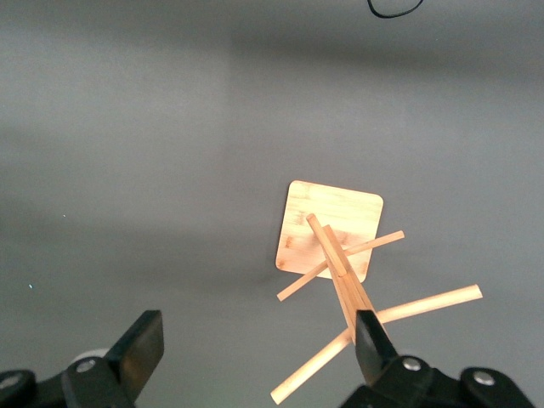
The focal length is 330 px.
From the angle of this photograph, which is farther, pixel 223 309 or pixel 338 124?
pixel 223 309

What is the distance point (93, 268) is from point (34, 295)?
0.132 meters

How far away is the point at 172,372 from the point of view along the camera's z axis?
2.073 ft

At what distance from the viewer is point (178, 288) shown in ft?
1.978

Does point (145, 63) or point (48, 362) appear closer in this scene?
point (145, 63)

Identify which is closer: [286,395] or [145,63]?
[286,395]

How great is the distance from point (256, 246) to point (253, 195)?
0.093 meters

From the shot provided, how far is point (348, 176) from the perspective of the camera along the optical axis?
56.0 centimetres

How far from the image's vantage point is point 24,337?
628 millimetres

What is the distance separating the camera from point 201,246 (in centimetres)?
58.9

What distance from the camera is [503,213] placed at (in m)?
0.563

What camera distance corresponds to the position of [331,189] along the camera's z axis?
552 mm

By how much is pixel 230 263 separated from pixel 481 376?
0.519 m

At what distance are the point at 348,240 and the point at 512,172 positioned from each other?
0.980 ft

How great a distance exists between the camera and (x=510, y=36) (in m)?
0.517

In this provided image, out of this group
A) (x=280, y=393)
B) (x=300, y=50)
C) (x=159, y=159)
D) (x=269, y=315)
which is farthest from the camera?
(x=269, y=315)

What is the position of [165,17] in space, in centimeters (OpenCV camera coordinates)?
(-17.7, -30.4, 52.8)

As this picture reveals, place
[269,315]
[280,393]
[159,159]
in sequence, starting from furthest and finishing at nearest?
[269,315] > [159,159] > [280,393]

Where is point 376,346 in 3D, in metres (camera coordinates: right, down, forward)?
(0.037, 0.051, 0.118)

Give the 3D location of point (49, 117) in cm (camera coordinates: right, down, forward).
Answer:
(-38.6, -15.0, 55.9)

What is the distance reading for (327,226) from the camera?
0.559 m

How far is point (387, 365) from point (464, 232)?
545 millimetres

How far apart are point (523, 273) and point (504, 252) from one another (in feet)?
0.177
